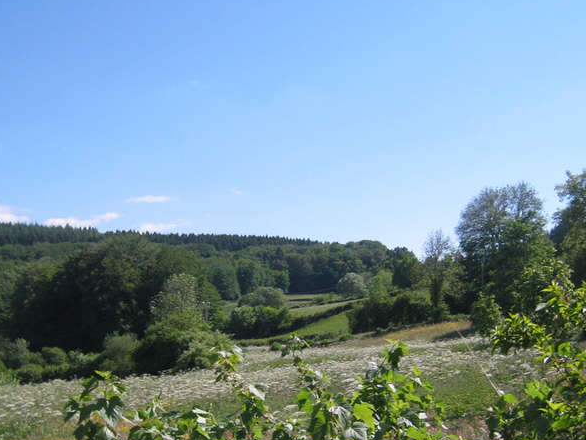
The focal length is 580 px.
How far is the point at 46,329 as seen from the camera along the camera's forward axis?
64.3 metres

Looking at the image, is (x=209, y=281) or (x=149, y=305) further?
(x=209, y=281)

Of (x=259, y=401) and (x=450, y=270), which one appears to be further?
(x=450, y=270)

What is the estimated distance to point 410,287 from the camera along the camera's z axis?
55019mm

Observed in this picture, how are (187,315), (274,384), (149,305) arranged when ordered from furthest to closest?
(149,305), (187,315), (274,384)

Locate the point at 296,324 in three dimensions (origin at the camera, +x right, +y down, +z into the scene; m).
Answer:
(0.36, 11.02, 59.24)

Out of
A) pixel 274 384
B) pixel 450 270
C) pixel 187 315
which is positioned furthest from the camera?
pixel 450 270

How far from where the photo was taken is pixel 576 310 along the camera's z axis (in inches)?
101

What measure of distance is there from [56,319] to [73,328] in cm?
293

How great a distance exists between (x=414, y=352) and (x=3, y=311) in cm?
6405

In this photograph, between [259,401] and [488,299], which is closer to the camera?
[259,401]

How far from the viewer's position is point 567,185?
4188 cm

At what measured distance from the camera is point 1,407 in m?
15.6

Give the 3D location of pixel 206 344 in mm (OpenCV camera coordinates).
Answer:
(-4877, 7087, 32018)

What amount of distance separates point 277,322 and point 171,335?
27.5 meters

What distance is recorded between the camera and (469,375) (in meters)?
13.7

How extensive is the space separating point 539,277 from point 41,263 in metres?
74.4

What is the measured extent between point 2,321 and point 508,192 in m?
57.5

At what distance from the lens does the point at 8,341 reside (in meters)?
57.5

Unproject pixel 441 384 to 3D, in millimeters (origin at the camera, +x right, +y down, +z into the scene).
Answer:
(3524, 3926, 13299)

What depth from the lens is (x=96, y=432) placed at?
99.4 inches

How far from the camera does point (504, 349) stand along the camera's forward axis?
3.09 m

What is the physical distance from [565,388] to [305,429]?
122 centimetres
